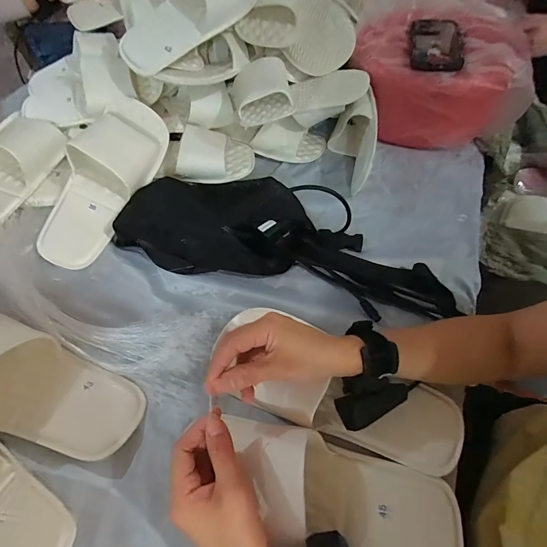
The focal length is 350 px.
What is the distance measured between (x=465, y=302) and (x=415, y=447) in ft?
0.653

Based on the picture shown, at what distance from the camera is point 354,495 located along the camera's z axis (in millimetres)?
331

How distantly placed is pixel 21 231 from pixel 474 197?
696mm

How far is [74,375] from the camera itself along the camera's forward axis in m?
0.396

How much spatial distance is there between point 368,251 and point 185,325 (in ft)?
0.880

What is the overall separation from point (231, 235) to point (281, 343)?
7.96 inches

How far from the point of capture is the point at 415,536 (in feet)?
1.041

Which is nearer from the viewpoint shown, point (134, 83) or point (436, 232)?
point (436, 232)

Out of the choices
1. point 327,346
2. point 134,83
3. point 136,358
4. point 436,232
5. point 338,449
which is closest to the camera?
point 327,346

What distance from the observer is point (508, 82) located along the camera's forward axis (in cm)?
51.0

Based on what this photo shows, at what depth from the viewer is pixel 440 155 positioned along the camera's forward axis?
2.044 ft

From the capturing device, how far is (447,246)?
50.1 cm

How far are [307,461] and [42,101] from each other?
731mm

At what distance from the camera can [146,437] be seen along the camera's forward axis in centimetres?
37.4

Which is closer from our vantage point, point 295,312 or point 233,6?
point 295,312

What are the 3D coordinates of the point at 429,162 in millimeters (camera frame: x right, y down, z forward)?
(270, -193, 610)

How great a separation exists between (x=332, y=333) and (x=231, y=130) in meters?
0.415

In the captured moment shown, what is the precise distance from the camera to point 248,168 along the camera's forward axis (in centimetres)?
57.8

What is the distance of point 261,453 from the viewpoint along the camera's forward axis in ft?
1.042

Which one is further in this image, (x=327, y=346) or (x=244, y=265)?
(x=244, y=265)

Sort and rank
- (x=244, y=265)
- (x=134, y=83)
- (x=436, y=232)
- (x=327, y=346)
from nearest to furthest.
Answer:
(x=327, y=346) < (x=244, y=265) < (x=436, y=232) < (x=134, y=83)

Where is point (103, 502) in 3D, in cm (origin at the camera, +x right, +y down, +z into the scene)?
(-16.7, 22.5, 34.5)

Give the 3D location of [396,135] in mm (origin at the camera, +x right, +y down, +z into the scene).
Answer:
(217, -242, 620)
